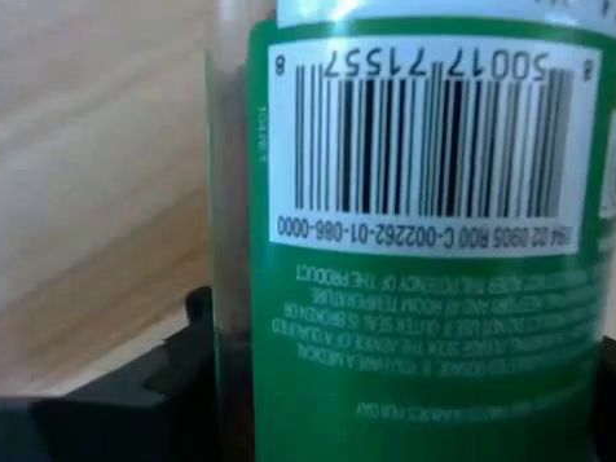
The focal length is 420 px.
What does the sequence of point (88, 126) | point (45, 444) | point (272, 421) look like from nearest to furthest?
point (45, 444)
point (272, 421)
point (88, 126)

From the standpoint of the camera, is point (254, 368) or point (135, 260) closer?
point (254, 368)

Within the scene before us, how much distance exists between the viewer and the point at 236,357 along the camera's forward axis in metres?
0.07

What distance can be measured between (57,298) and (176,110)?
49 mm

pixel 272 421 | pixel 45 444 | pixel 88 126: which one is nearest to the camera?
pixel 45 444

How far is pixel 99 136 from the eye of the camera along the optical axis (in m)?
0.09

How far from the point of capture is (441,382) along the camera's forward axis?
0.169 ft

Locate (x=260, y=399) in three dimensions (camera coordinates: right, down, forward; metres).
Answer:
(-0.007, 0.025, 0.063)

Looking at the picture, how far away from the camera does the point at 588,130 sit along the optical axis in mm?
51

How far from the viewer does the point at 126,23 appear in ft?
0.29

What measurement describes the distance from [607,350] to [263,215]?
0.06m

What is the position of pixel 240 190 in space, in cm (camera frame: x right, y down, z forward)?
(-1.0, -0.6, 6.6)

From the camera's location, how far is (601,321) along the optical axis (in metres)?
0.06

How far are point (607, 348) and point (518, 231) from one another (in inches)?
1.49

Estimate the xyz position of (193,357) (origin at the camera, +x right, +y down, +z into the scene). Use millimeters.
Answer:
(-19, 21, 71)

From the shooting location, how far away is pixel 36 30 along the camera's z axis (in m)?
0.09

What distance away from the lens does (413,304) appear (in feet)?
0.17

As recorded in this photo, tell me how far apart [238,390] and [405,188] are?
0.146 feet

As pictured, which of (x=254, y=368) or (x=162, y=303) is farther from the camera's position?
(x=162, y=303)

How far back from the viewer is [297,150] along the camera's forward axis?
0.181ft

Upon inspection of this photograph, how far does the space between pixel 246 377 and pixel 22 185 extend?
63 mm

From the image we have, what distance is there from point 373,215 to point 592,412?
0.165 feet

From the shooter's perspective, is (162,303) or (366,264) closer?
(366,264)
